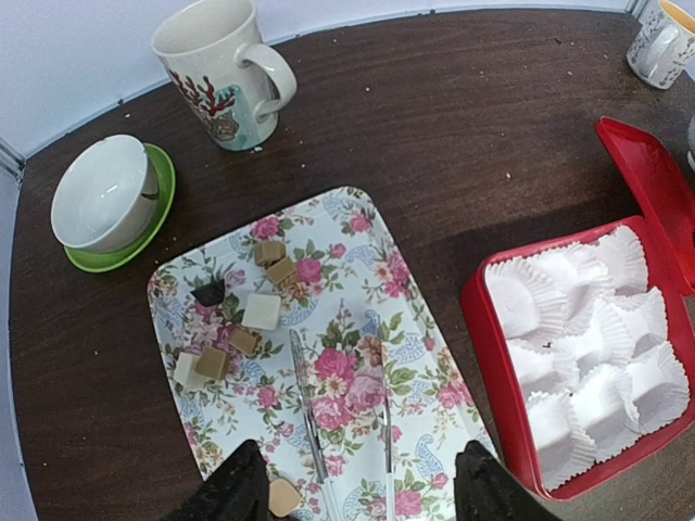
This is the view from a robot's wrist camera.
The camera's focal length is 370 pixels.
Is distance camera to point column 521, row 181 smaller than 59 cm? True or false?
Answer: True.
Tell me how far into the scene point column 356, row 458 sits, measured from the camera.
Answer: 25 cm.
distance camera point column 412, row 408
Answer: 26 cm.
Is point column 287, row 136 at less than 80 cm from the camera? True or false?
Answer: True.
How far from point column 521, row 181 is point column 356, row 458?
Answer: 29 cm.
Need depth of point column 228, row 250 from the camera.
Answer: 31 cm.
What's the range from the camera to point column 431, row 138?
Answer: 35 cm.
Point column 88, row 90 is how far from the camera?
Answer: 37 cm.
